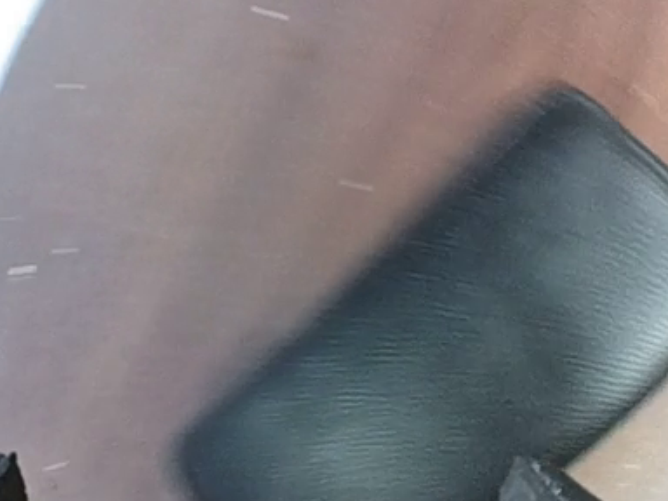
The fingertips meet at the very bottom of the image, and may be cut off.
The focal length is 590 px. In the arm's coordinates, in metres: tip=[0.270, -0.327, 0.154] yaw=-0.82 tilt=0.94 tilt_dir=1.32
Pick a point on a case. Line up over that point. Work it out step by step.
Case: pixel (479, 343)
Spot straight below the gripper: (462, 436)
Error right in the image ≈ 0.007 m
Error up in the image ≈ 0.031 m
Image right, in the arm's axes = (cos(yaw), sin(yaw)) = (cos(-0.82), sin(-0.82)) = (0.682, -0.731)
Image up, in the arm's axes = (-sin(yaw), cos(yaw)) = (0.731, 0.682)
Move = error right · image right + error up · image up = 0.007 · (0.682, -0.731) + 0.031 · (0.731, 0.682) = (0.027, 0.016) m
Goal = tip + move = (0.270, -0.327) + (0.027, 0.016) = (0.297, -0.311) m
Length of the move = √(0.027² + 0.016²) = 0.031 m
Lined up already (within 0.02 m)? 0.031 ≥ 0.02, so no
